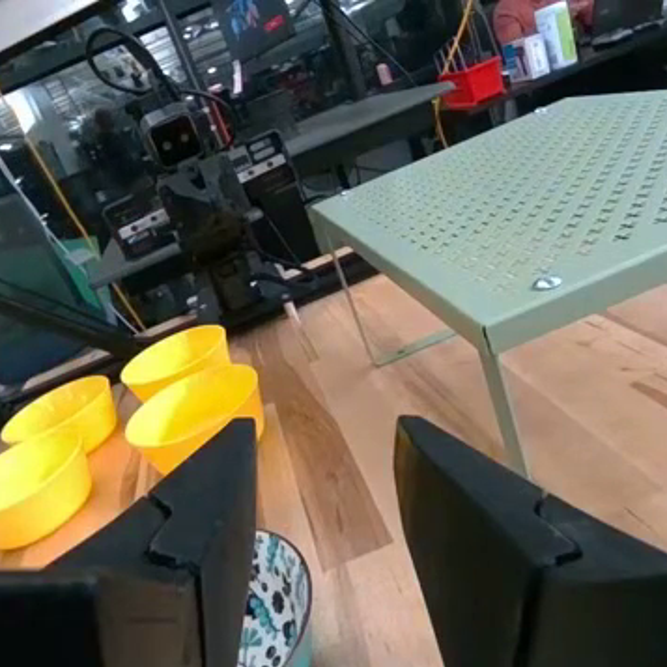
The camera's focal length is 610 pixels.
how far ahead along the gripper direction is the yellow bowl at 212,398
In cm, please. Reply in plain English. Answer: The remaining forward travel before the fingers are even with the yellow bowl at 212,398 is 39.7 centimeters.
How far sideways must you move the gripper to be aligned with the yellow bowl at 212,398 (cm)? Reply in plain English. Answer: Taken left-right from the claw, the yellow bowl at 212,398 is located 6.7 centimeters to the left.
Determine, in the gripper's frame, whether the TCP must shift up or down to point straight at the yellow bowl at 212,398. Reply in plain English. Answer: For pointing at the yellow bowl at 212,398, the required vertical shift in the end effector's frame is down.
